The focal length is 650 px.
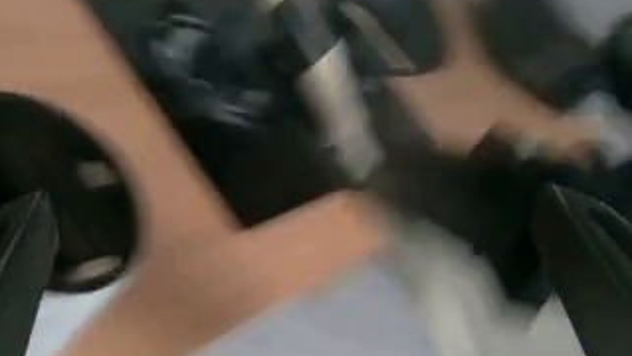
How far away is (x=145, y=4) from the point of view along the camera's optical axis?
0.901 metres

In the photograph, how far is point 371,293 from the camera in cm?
231.1

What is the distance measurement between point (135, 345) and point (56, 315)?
26.3cm

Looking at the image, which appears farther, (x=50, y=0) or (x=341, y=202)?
(x=341, y=202)

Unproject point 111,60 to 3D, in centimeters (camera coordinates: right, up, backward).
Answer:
(-25.1, 14.5, -77.7)

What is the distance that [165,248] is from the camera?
2.158ft

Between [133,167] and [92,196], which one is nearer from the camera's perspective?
[92,196]

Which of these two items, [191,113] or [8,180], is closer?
[8,180]

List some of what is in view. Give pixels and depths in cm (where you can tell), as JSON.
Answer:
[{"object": "black flat panel", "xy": [195, 93], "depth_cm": 86.1}, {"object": "utensil", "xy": [312, 12]}]

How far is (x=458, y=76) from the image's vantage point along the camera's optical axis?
1684 mm

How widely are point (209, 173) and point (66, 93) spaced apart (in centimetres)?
19.2

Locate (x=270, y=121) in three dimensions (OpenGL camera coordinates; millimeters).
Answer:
(-71, 83, -962)

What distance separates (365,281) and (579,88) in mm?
914

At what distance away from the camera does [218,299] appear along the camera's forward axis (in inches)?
26.47

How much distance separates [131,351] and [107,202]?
0.782 ft

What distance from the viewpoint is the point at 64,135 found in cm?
37.6

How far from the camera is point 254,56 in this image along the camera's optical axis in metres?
1.028

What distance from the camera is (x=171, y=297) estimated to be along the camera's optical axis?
2.059 ft
